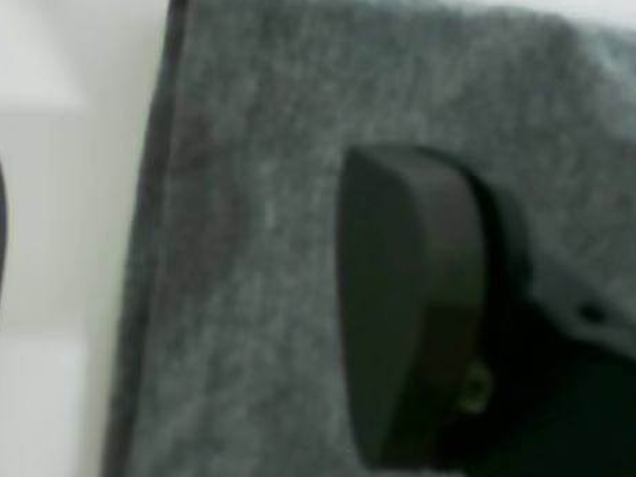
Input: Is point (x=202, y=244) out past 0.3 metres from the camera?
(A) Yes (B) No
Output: B
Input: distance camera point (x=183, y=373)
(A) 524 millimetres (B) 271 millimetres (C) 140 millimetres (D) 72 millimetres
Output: C
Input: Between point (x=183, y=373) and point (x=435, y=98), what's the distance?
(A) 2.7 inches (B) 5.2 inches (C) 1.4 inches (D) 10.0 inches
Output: A
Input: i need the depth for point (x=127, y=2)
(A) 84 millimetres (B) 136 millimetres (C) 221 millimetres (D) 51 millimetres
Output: B
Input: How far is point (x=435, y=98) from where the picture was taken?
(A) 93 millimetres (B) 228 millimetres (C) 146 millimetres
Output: C
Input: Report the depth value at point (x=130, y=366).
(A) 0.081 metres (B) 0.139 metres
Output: B
